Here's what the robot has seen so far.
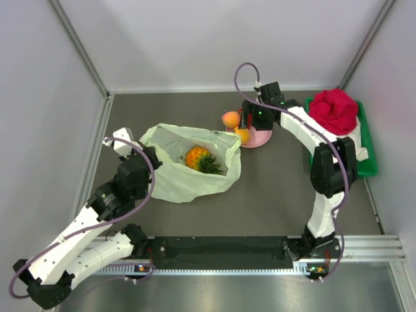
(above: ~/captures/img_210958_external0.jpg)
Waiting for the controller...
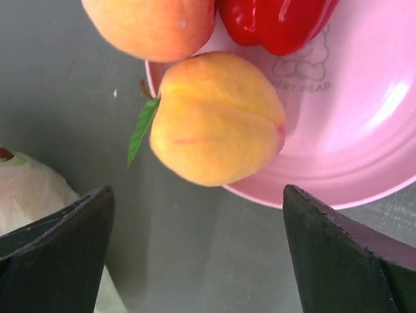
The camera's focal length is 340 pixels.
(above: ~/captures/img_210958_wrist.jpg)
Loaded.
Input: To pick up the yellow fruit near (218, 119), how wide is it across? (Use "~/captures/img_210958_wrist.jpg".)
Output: 71mm
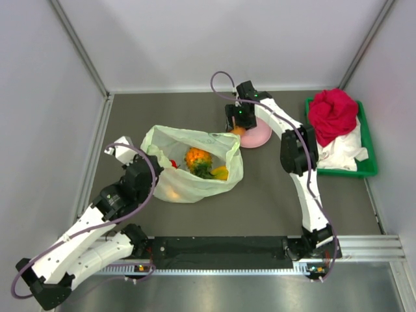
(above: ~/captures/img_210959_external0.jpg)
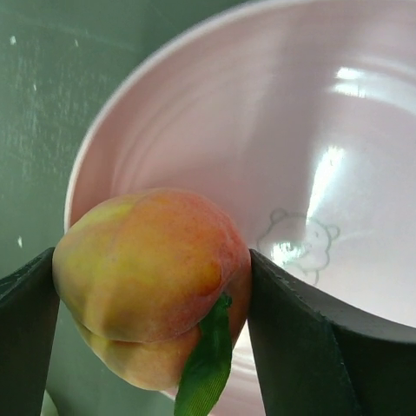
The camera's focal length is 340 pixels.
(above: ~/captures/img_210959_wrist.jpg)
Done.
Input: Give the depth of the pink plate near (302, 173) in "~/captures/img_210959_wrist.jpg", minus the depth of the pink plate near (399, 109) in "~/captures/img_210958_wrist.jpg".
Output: -66mm
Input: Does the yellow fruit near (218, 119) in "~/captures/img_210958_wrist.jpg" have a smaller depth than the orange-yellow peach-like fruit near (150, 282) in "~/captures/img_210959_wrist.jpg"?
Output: no
